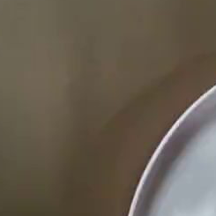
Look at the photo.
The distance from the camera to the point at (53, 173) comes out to 15.1 centimetres.
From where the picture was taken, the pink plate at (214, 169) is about 16.6 centimetres away.
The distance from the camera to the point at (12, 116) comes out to 14.9 centimetres.
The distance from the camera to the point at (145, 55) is 16.0 centimetres.
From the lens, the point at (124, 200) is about 15.8 centimetres away.
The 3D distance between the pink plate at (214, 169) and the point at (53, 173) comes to 7.9 centimetres.
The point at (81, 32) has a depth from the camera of 15.5 centimetres.
